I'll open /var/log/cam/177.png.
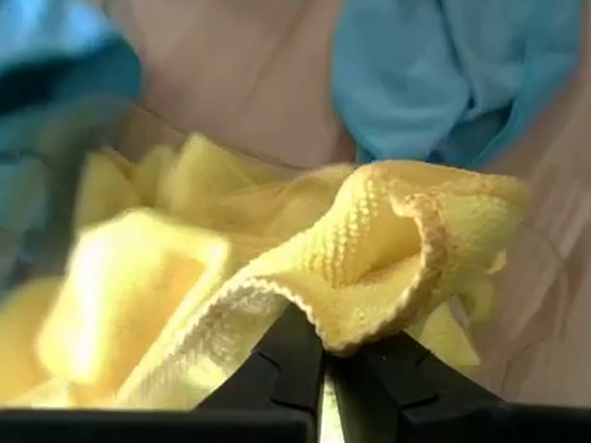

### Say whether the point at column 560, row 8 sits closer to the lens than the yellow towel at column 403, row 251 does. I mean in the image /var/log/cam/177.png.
no

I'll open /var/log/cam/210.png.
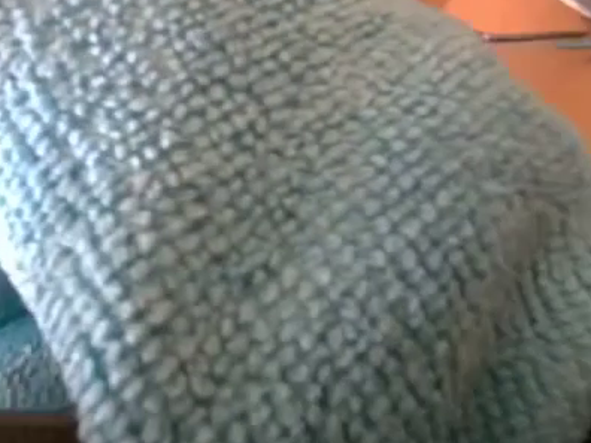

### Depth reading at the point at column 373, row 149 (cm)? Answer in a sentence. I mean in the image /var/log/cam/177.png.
The depth at the point at column 373, row 149 is 30.8 centimeters.

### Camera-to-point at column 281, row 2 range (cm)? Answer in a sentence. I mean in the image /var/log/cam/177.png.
The point at column 281, row 2 sits 36.4 centimeters from the camera.

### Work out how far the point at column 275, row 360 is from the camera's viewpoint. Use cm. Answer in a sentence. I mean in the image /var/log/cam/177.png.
From where the picture was taken, the point at column 275, row 360 is about 7.1 centimeters away.

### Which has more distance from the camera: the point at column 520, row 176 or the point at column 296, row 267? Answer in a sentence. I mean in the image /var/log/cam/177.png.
For the point at column 296, row 267 versus the point at column 520, row 176, the deeper object is the point at column 520, row 176.

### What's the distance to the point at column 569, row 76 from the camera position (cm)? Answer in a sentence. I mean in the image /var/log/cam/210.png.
The depth at the point at column 569, row 76 is 17.8 centimeters.

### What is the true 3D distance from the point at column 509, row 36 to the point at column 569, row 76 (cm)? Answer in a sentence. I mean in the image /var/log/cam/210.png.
Between the point at column 509, row 36 and the point at column 569, row 76, the distance is 2.7 centimeters.

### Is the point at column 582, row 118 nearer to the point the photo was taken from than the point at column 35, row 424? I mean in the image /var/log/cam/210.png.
no

